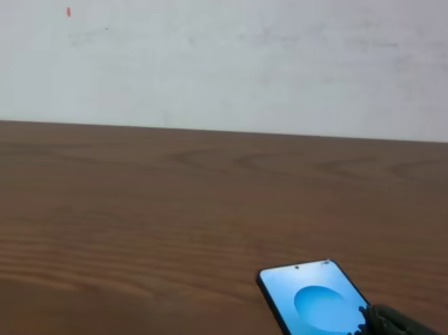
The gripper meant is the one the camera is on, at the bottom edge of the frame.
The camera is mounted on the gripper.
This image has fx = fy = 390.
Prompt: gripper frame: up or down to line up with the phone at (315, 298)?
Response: Down.

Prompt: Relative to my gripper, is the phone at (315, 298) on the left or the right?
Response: Right.

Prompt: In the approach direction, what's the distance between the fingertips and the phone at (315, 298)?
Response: About 6.7 in.

